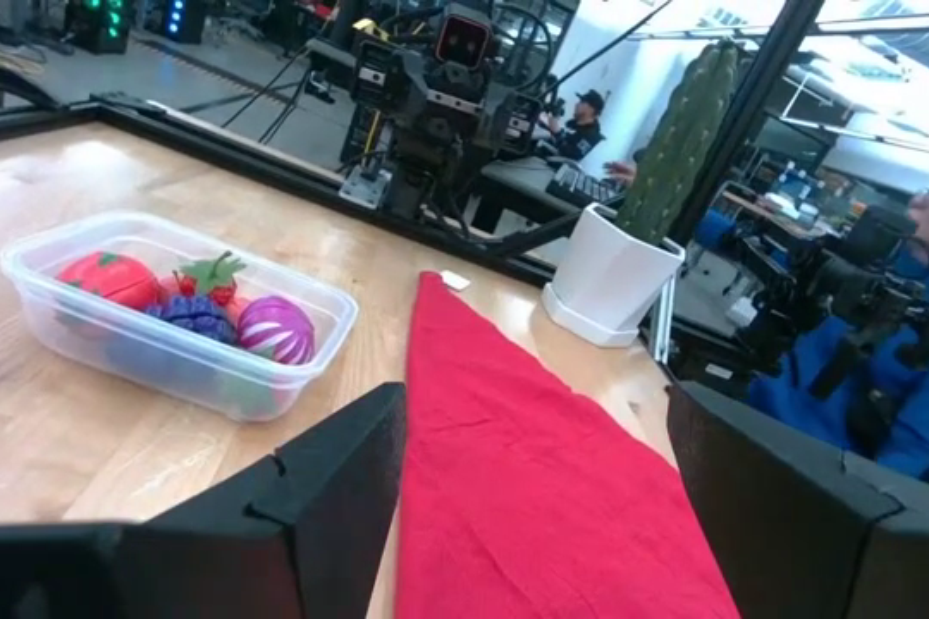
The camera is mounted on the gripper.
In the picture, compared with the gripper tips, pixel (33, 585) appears lower.
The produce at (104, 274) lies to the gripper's left.
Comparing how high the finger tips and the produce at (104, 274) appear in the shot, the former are lower.
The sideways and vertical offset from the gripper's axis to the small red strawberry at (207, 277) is 7.5 inches to the left and 1.6 inches down.
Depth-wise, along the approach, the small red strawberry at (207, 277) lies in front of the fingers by 9.3 inches.
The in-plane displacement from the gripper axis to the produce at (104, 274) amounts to 8.9 inches to the left and 1.1 inches down.
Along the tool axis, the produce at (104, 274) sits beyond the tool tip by 7.8 inches.
